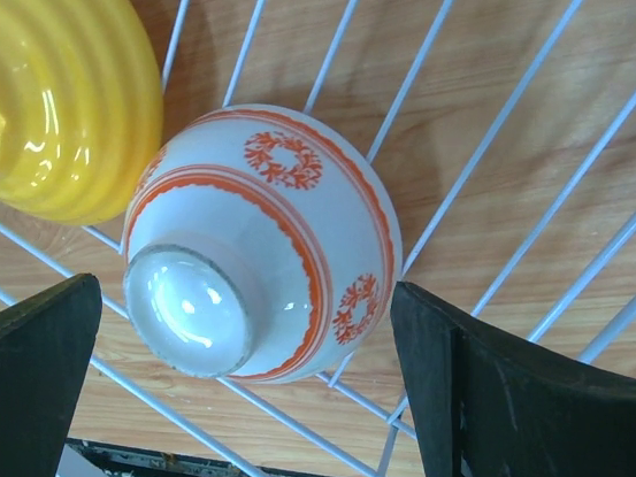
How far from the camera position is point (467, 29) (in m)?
0.180

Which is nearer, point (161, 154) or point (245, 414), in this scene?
point (161, 154)

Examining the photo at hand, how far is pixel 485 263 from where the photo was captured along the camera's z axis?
0.686ft

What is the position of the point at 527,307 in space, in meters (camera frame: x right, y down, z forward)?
(0.084, 0.028, 0.211)

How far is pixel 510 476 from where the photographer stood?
81 millimetres

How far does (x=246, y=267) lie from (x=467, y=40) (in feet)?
0.376

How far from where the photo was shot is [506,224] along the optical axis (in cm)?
20.1

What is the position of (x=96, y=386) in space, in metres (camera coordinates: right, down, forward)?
(-0.149, 0.100, 0.318)

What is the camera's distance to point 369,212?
0.165 metres

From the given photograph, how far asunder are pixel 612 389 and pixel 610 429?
14mm

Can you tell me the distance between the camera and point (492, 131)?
0.612 feet

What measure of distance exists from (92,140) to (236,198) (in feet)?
0.229

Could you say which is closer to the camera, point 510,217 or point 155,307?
point 155,307

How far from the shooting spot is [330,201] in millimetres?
157

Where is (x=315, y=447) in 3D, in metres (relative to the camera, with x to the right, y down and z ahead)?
(-0.002, 0.115, 0.274)

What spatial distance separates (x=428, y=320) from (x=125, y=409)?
0.878 ft

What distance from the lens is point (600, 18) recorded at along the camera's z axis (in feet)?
0.554

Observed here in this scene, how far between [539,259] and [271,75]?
0.429ft

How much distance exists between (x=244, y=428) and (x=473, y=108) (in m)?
0.212

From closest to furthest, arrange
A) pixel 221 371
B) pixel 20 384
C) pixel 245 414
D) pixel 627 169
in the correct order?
pixel 20 384, pixel 221 371, pixel 627 169, pixel 245 414

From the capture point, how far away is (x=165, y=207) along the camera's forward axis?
0.526 feet

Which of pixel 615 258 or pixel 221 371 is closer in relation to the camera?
pixel 221 371

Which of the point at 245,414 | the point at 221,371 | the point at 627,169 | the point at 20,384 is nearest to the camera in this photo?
the point at 20,384
